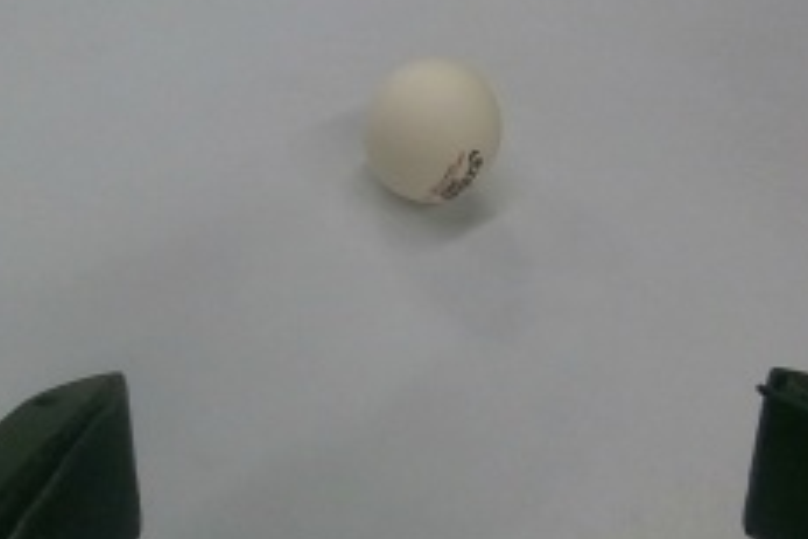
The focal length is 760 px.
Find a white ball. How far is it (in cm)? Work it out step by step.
Location: (431, 141)
Endpoints: (431, 61), (431, 201)
Size in the image = 201 − 61 = 140 px
Physical size ≈ 3.8 cm
Depth = focal length × physical size / size in the image = 760 × 3.8 / 140 = 20.6 cm
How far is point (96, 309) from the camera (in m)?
0.20
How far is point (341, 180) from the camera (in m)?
0.23
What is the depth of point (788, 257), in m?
0.24
